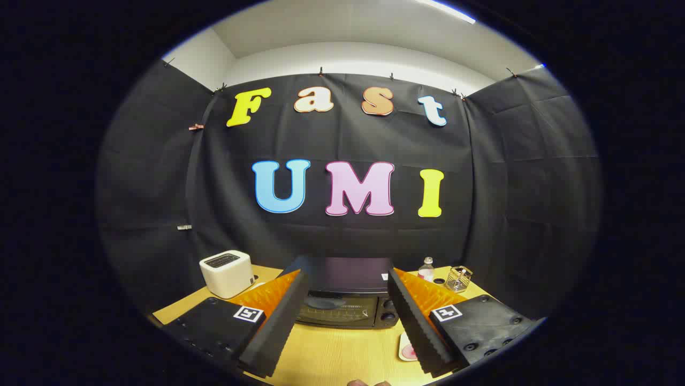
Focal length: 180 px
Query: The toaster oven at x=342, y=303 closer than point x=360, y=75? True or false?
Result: true
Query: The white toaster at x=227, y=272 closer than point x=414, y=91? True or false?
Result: true
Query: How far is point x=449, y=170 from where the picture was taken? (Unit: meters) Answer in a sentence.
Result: The range from the camera to point x=449, y=170 is 0.924 m.
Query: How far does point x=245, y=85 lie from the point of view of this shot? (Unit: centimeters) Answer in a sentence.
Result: Seen from the camera, point x=245, y=85 lies at a depth of 78.6 cm.
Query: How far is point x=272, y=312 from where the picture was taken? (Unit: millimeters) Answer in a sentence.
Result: Point x=272, y=312 is at a depth of 70 mm.
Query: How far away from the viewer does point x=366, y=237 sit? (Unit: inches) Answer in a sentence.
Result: The depth of point x=366, y=237 is 34.8 in.
